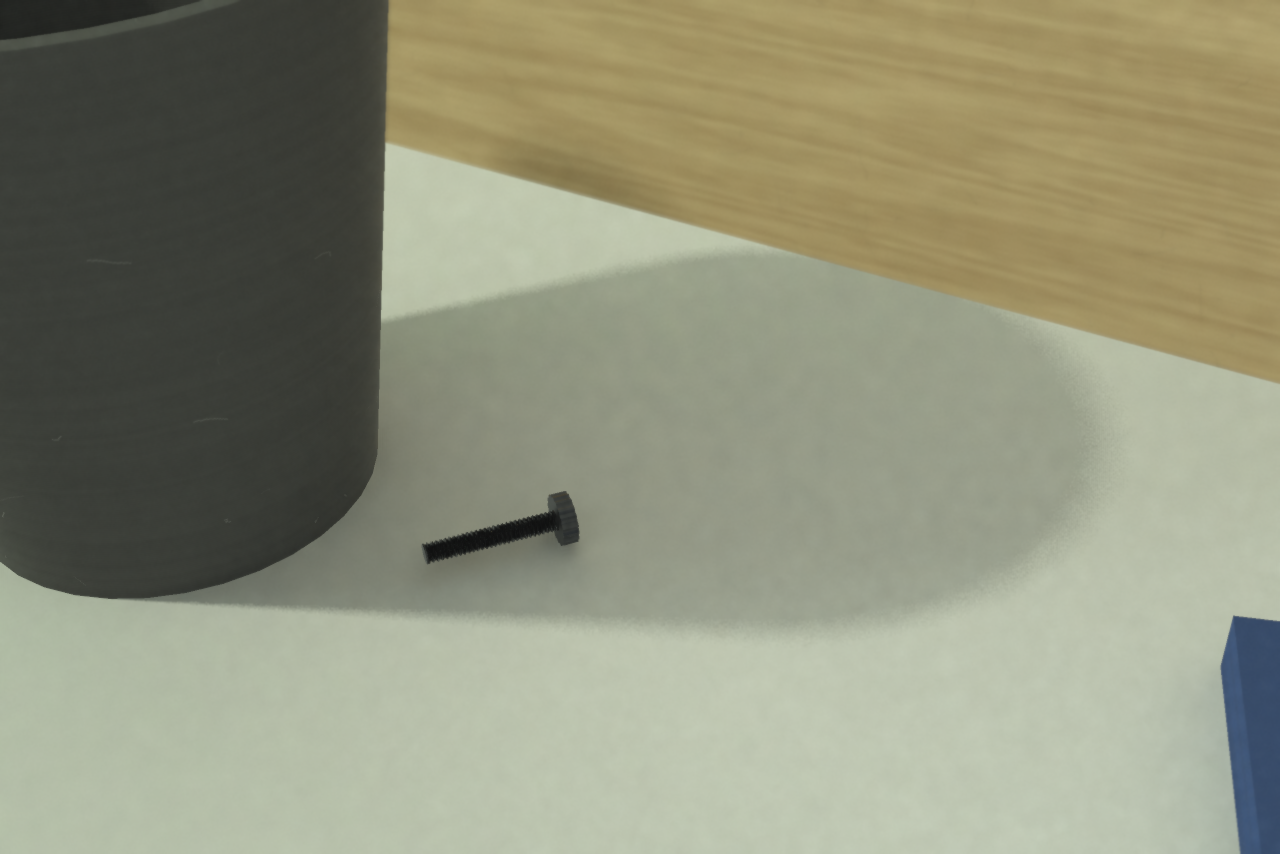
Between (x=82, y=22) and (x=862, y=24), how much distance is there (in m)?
0.349

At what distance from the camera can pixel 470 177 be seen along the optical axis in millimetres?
304

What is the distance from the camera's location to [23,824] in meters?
0.176

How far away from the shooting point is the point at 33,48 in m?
0.151

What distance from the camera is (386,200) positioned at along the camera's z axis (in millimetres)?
298

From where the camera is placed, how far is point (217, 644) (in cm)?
19.9

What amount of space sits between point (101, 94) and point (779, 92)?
0.424 metres

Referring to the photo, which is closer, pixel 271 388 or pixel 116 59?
pixel 116 59

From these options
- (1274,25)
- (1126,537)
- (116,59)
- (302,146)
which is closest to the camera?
(116,59)

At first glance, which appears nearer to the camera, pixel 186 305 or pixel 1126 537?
pixel 186 305

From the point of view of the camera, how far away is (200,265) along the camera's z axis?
0.175 meters

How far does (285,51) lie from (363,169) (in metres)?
0.026

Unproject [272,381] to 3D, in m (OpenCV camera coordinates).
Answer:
(-0.045, -0.006, 0.192)

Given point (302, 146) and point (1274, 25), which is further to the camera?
point (1274, 25)

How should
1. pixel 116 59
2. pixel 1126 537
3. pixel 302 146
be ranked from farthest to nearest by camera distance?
1. pixel 1126 537
2. pixel 302 146
3. pixel 116 59

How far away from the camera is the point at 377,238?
205 millimetres

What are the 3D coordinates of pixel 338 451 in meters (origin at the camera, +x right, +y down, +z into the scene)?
(-0.041, 0.003, 0.211)

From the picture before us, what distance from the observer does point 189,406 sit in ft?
0.614

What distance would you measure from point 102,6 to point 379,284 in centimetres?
6.0

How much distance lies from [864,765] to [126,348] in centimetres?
9.7

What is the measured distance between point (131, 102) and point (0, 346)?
36 mm

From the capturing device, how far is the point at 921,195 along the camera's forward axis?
0.549 m

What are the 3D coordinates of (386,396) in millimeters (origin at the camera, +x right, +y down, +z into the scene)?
(-40, -5, 244)
